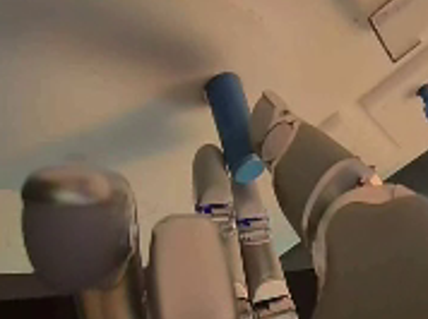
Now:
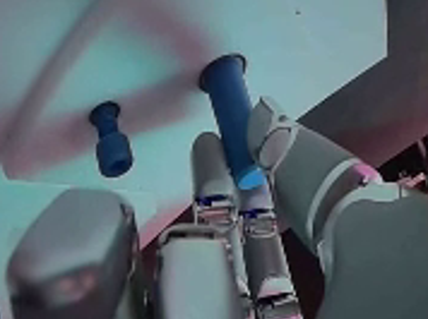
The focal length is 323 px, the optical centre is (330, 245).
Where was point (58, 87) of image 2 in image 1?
[415, 68]
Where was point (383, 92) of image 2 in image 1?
out of view
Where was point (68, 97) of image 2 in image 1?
[415, 74]
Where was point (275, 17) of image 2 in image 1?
out of view
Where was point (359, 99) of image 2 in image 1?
out of view
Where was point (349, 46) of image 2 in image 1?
out of view
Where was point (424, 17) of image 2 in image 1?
out of view
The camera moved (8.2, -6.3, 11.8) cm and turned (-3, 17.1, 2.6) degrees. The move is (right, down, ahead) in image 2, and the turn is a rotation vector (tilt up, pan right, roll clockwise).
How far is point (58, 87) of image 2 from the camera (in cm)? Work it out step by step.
In image 1: (415, 68)
Lens distortion: too large to triangulate
Depth by eye ≈ 7.9 cm
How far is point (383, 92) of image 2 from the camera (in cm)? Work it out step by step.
In image 1: out of view, so can't triangulate
Depth by eye ≈ 28.6 cm
